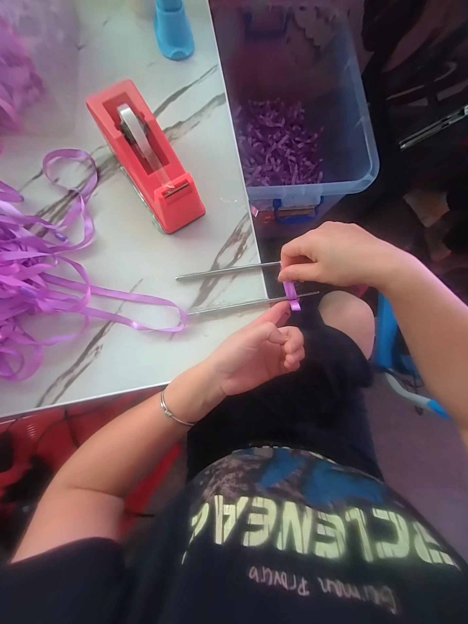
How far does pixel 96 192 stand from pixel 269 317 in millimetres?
285

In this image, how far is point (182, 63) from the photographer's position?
1.125 feet

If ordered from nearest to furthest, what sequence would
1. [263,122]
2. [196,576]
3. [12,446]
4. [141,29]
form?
[196,576] < [141,29] < [12,446] < [263,122]

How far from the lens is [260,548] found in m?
0.176

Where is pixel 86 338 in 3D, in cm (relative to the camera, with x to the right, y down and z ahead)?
(-18.2, 3.2, 28.2)

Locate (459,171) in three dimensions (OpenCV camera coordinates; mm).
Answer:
(781, -484, 789)

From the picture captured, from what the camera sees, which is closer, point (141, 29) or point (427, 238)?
point (141, 29)

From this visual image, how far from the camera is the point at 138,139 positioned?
24.6cm

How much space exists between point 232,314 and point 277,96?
2.481ft

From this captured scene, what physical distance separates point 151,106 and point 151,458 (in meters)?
0.469

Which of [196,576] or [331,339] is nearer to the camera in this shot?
[196,576]

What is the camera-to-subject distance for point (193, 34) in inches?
13.83

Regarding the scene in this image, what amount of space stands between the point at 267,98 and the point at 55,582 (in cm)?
99.4

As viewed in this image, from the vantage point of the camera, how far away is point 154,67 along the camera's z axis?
33.9 centimetres

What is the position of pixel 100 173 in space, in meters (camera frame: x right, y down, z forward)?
(-0.181, -0.188, 0.310)

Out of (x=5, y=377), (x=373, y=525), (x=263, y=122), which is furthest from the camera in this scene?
(x=263, y=122)

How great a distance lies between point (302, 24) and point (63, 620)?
1004mm

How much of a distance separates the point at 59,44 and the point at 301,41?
0.596 meters

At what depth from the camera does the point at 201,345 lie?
29.3 centimetres

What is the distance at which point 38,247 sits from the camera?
0.282 meters

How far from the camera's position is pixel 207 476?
22.4 cm

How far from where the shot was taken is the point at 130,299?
11.53 inches

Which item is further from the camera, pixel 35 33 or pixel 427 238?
pixel 427 238
